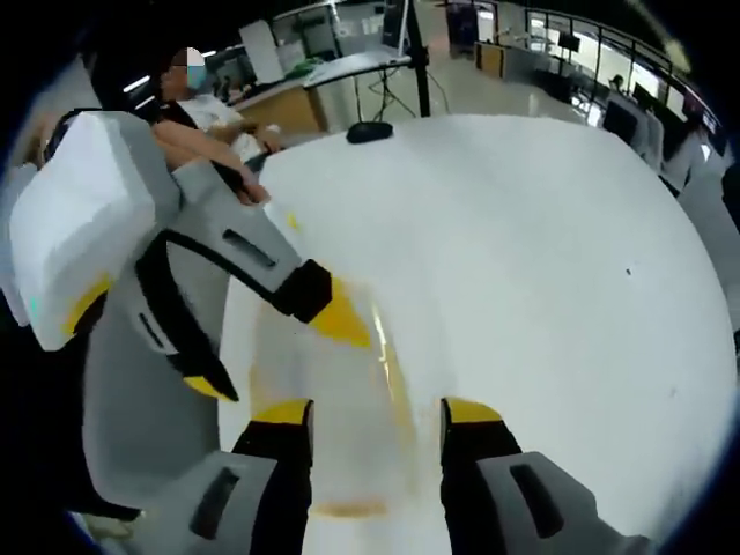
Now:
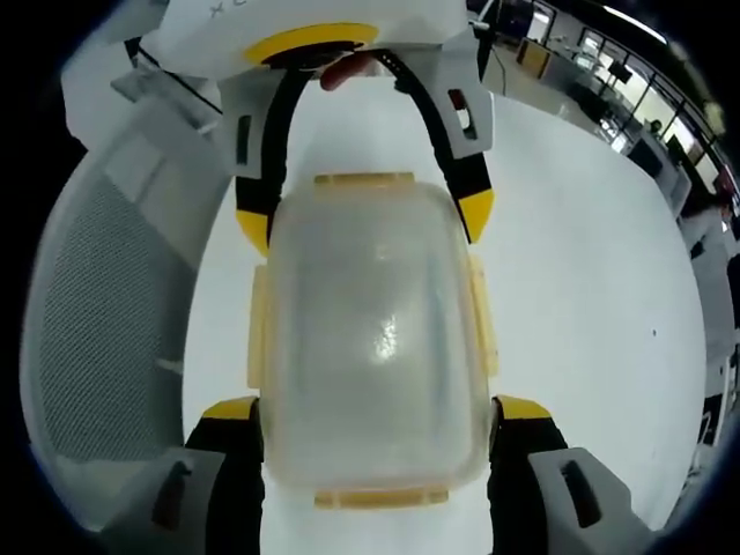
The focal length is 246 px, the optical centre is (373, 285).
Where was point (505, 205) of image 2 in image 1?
[436, 207]
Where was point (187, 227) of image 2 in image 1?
[214, 276]
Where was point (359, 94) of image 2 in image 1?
[321, 154]
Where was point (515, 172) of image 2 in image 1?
[445, 179]
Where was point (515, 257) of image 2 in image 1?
[445, 243]
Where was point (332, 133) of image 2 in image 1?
[304, 192]
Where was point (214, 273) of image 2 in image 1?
[237, 301]
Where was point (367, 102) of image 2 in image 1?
[327, 160]
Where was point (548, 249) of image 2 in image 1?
[478, 228]
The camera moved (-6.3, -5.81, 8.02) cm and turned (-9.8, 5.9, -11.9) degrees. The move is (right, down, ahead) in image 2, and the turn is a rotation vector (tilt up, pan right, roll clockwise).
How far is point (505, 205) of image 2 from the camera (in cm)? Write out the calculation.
Match in image 1: (436, 207)
Lens distortion: too large to triangulate
Estimated depth ≈ 22.9 cm
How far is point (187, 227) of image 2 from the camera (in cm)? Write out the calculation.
Match in image 1: (214, 276)
Lens distortion: too large to triangulate
Estimated depth ≈ 21.3 cm
